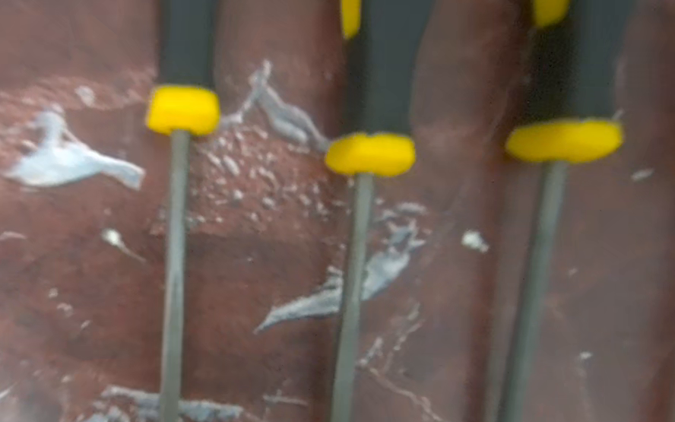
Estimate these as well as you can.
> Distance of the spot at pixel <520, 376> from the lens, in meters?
0.119 m.
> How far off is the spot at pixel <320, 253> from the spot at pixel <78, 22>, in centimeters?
Roughly 6.5 cm.
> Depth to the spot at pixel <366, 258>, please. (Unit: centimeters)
It's roughly 11.4 cm from the lens.
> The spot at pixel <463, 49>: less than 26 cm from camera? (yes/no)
Yes.
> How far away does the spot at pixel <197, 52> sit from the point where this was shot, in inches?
The spot at pixel <197, 52> sits about 3.5 in away.
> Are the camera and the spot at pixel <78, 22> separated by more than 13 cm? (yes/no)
No.
